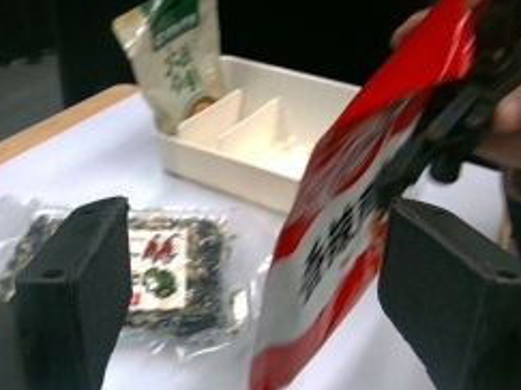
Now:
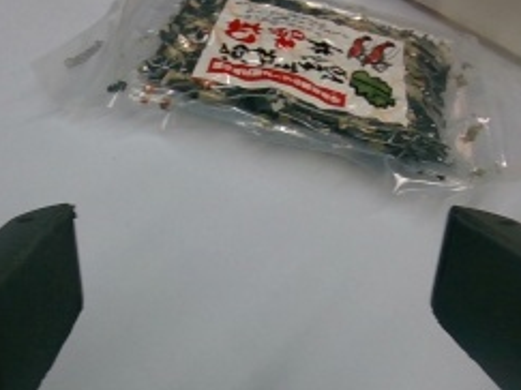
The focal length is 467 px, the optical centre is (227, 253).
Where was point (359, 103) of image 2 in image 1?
[148, 299]
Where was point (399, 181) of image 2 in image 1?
[181, 353]
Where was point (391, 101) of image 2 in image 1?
[174, 289]
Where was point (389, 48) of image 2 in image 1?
[175, 239]
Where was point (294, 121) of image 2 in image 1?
hidden
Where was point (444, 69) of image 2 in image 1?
[218, 244]
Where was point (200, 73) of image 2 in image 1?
hidden
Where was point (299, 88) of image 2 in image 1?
hidden
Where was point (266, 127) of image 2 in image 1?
hidden
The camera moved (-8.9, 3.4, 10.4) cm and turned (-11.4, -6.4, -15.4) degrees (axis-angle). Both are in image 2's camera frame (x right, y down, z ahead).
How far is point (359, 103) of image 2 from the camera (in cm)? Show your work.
Same point in image 1: (148, 299)
Lens distortion: small
Corrected for the turn = (148, 299) rotated by (11.4, 6.4, 15.4) degrees = (203, 191)
Parallax in x = 203 - 359 = -156 px
Pixels from centre = 203 - 227 = -24 px
Depth = (focal length * move right - pixels from centre * move ahead) / parallax = (467 * (-8.9) - (-24) * 10.4) / (-156) = (-4156.3 - (-249.6)) / (-156) = -3906.7 / (-156) = 25.0 cm
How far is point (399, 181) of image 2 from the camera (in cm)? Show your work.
Same point in image 1: (181, 353)
Lens distortion: small
Corrected for the turn = (181, 353) rotated by (11.4, 6.4, 15.4) degrees = (221, 251)
Parallax in x = 221 - 399 = -178 px
Pixels from centre = 221 - 227 = -6 px
Depth = (focal length * move right - pixels from centre * move ahead) / parallax = (467 * (-8.9) - (-6) * 10.4) / (-178) = (-4156.3 - (-62.4)) / (-178) = -4093.9 / (-178) = 23.0 cm
